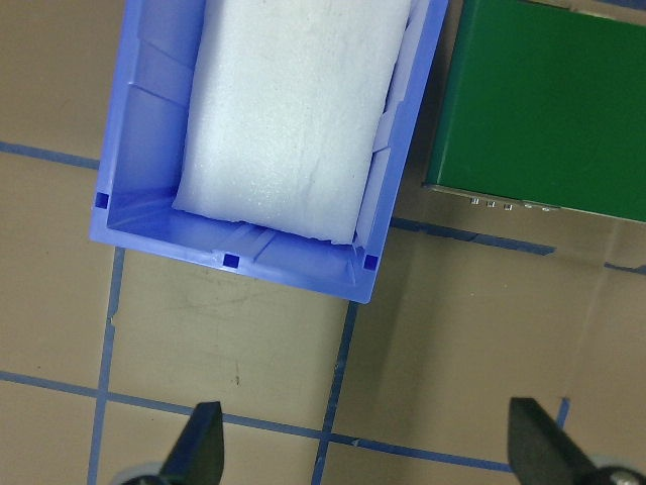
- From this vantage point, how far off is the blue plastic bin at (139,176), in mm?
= 356
